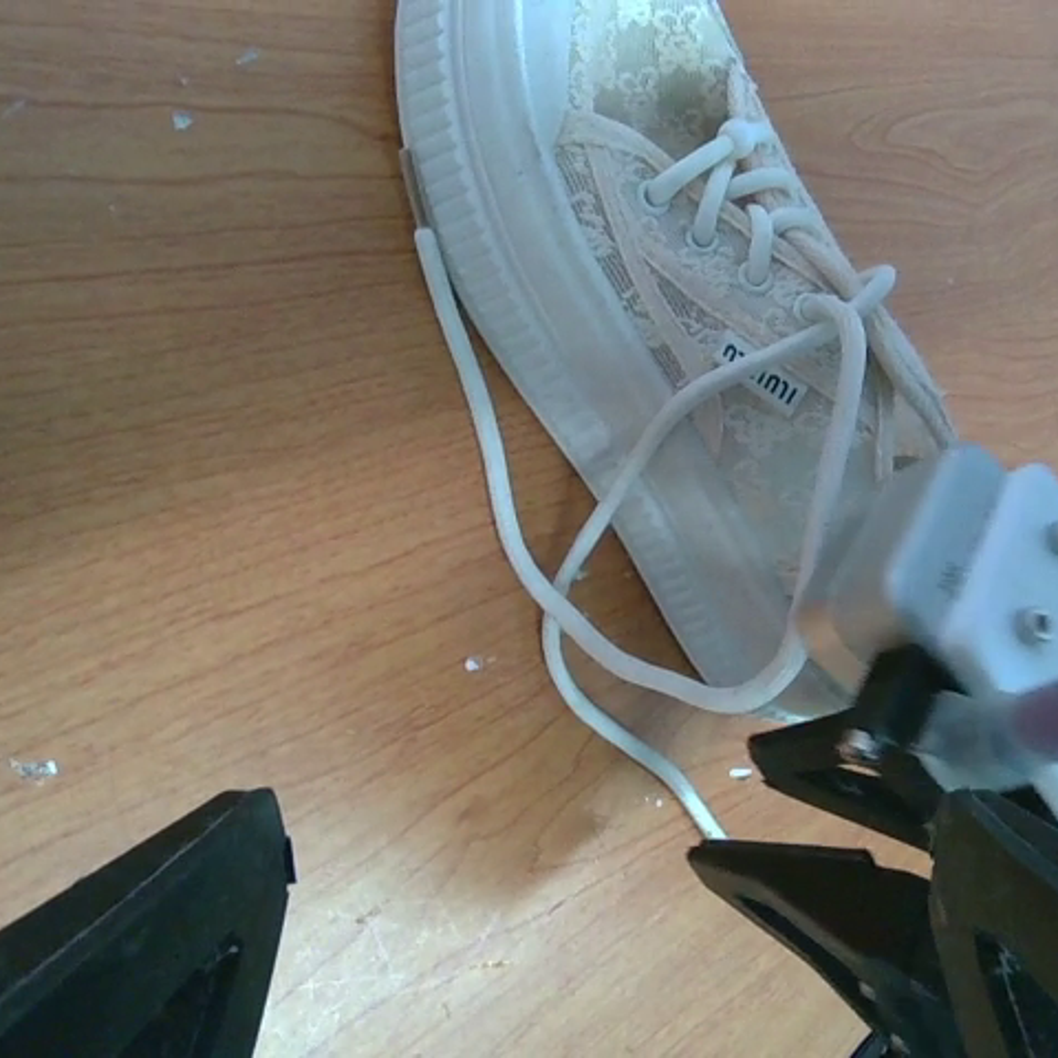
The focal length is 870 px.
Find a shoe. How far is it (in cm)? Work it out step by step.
Location: (622, 225)
Endpoints: (476, 425), (888, 268)
Span in pixels = sqrt((888 - 476)**2 + (425 - 268)**2) = 441 px
Actual span ~ 11.0 cm
Depth = focal length * actual span / span in pixels = 870 * 11.0 / 441 = 21.7 cm
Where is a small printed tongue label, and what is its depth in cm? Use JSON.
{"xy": [779, 386], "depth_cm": 20.9}
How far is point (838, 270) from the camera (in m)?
0.212
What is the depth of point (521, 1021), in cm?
21.9
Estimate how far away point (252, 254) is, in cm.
19.3
